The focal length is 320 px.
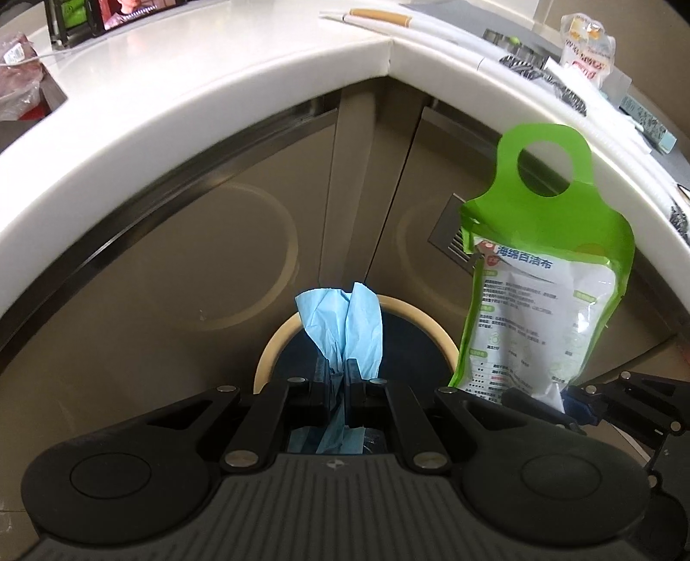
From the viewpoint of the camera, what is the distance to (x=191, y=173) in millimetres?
176

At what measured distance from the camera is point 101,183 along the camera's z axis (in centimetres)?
11.7

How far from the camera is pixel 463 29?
0.863 ft

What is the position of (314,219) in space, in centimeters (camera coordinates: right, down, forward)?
(-2.7, -7.4, 34.7)

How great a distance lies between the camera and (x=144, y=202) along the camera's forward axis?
0.16 m

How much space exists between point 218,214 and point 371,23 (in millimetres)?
217

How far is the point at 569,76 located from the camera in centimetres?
23.3

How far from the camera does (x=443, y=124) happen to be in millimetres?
258

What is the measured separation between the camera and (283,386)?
9.9cm

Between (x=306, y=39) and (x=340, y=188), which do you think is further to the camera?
(x=340, y=188)

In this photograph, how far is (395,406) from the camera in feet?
0.29

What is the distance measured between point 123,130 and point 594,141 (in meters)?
0.30

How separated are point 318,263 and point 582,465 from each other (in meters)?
0.41

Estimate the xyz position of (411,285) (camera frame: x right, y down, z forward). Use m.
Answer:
(0.107, -0.003, 0.460)

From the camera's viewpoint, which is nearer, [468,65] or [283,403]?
[283,403]

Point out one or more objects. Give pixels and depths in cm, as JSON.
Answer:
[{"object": "crumpled blue tissue", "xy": [342, 327], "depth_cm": 18.7}, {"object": "curved white countertop", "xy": [215, 86], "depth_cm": 13.9}]

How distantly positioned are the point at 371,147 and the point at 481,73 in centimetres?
16.7

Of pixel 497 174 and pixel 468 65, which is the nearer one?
pixel 497 174
